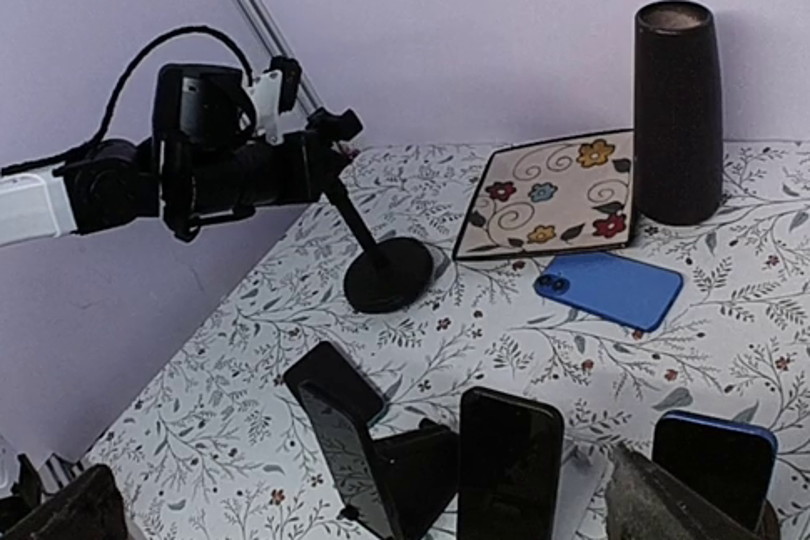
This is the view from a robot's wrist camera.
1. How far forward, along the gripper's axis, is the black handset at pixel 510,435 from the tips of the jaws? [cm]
16.4 cm
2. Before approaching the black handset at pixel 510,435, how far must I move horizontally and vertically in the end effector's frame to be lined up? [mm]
91 mm right and 170 mm down
